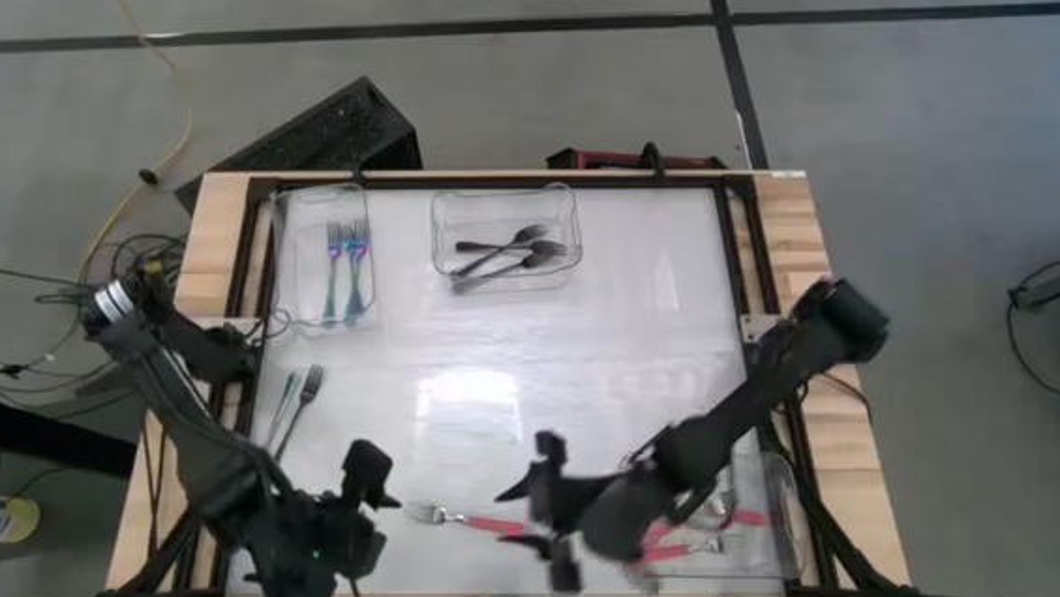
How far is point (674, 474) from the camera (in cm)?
63.4
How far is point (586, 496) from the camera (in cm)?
67.0
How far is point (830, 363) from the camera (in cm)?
61.0
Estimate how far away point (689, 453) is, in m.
0.627
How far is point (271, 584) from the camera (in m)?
0.532
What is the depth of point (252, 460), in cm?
58.0
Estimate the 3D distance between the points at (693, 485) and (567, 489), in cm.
13.2
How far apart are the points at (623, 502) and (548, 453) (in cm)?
14.9
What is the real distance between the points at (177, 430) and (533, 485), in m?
0.368
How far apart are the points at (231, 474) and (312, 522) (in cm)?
11.3
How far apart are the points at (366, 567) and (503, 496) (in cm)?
17.9
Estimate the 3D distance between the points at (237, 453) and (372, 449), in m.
0.161
